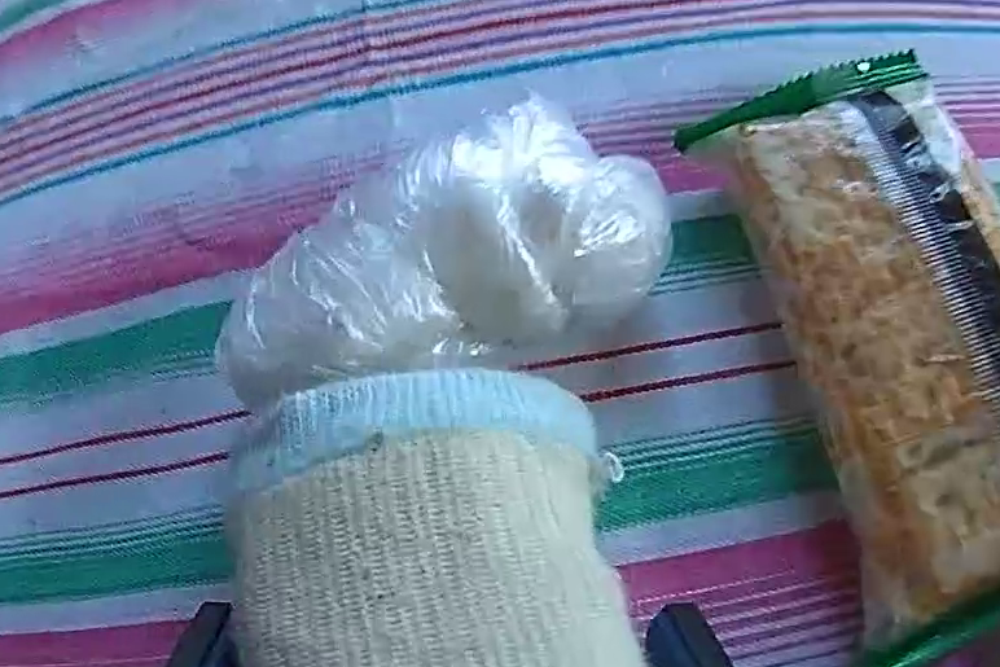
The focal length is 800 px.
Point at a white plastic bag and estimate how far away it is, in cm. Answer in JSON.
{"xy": [503, 240], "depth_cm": 11.4}
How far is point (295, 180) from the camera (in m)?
0.167
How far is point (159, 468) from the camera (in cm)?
14.9
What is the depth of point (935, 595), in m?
0.103
